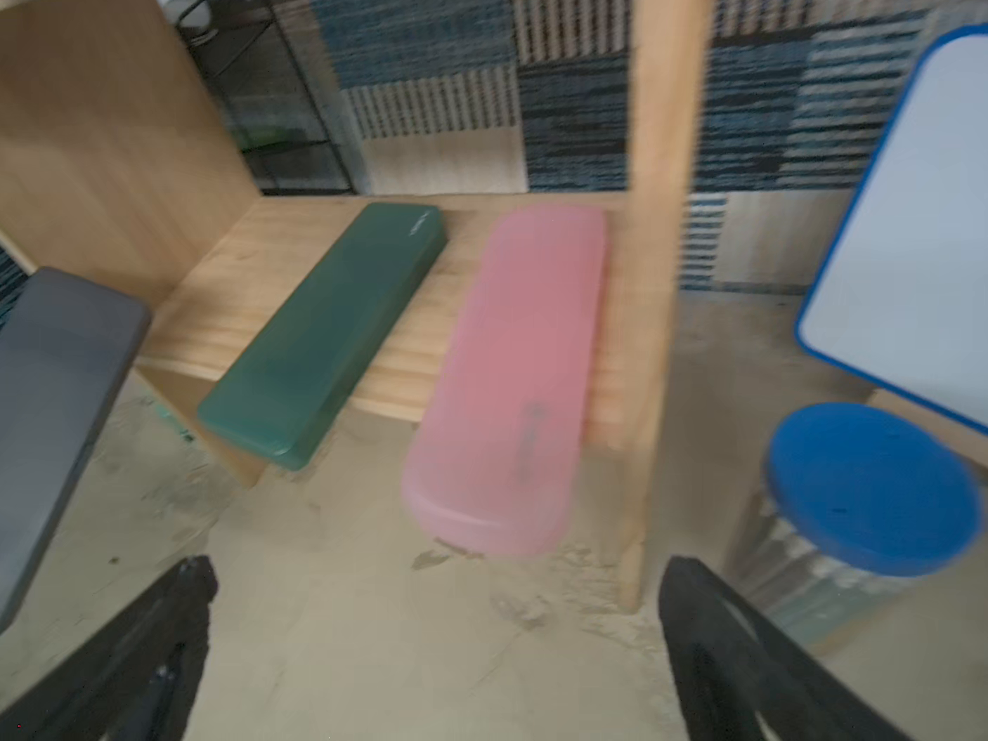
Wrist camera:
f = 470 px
The side of the gripper that the dark green case at (282, 390) is on is the left.
The arm's lateral step to align the jaws with the floor pink case at (493, 458) is 1.0 inches to the right.
Along where the gripper points, the separation between its tips and the floor pink case at (493, 458) is 4.0 inches.
To be level with the dark green case at (282, 390), the gripper must still advance 6.3 inches.
